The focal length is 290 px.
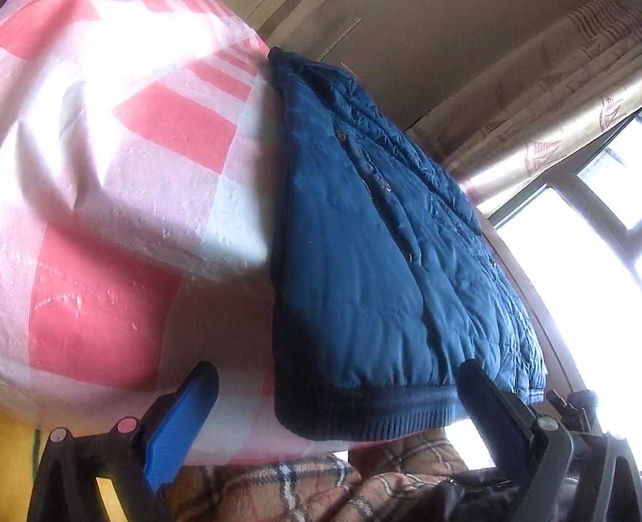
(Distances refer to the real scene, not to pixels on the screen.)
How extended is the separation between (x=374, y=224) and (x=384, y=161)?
6.50 inches

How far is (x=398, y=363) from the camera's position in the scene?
9.9 cm

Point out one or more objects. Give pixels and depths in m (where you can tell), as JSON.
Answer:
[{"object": "bed", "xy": [104, 171], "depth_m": 0.064}, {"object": "blue quilted jacket", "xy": [377, 274], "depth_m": 0.113}, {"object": "curtained window", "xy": [621, 274]}]

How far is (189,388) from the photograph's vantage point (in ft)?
0.278

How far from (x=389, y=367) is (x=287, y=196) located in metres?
0.076

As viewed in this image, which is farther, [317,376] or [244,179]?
[244,179]

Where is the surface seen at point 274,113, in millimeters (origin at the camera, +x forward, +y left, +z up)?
(201, 36, 114)

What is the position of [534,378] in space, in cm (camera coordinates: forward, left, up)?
(25.7, -25.4, -13.6)

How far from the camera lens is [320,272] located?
0.096 metres

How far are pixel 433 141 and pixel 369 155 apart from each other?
3.384ft

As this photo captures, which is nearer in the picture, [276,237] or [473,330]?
[276,237]

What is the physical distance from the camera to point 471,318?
0.509 ft

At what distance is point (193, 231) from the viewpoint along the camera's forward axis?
0.083 m

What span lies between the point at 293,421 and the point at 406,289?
0.231 ft

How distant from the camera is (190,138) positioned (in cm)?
10.5

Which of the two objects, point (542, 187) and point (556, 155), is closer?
point (556, 155)

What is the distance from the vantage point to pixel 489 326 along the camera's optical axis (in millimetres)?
166

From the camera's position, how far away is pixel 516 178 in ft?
2.515
